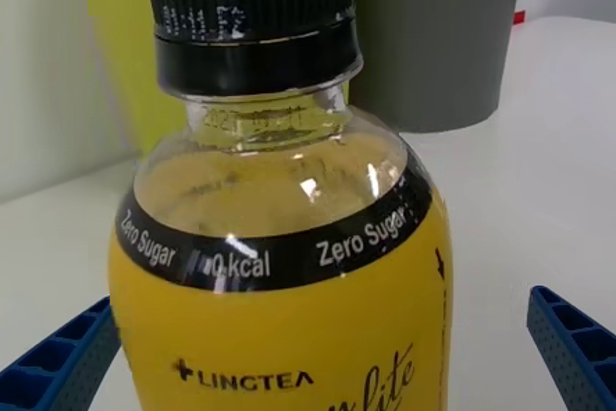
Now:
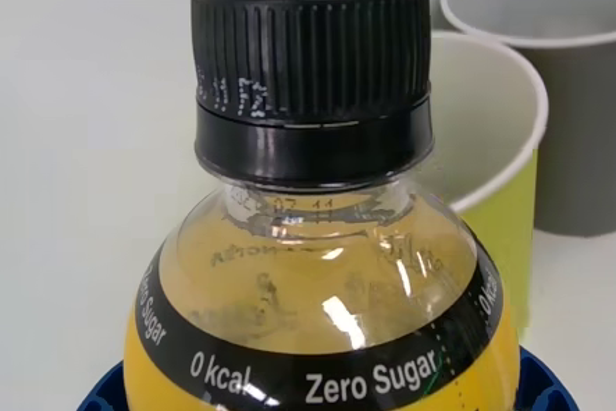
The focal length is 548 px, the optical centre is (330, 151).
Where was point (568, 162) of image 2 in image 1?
[403, 17]
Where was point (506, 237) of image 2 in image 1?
out of view
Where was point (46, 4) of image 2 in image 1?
out of view
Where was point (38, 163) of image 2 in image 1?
out of view
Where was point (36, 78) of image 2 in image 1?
out of view
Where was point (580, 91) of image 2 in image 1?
out of view
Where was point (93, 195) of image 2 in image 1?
out of view
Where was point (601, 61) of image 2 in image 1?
out of view
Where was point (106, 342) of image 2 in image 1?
out of view
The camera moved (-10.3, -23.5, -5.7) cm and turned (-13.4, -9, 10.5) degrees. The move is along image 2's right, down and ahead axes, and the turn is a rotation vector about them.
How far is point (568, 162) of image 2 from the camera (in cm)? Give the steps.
Same point in image 1: (403, 17)
Lens distortion: small
Without the rotation = (403, 17) rotated by (13.4, 9, -10.5) degrees = (462, -158)
Parallax in y = -158 - 162 = -320 px
Pixels from centre = -158 - 151 = -309 px
Depth = (focal length × move down - pixels from centre × move ahead) / parallax = (548 × (-23.5) - (-309) × (-5.7)) / (-320) = (-12878 - 1761.3) / (-320) = -14639.3 / (-320) = 45.7 cm
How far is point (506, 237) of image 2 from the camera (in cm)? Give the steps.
Same point in image 1: out of view, so can't triangulate
Depth ≈ 33.5 cm
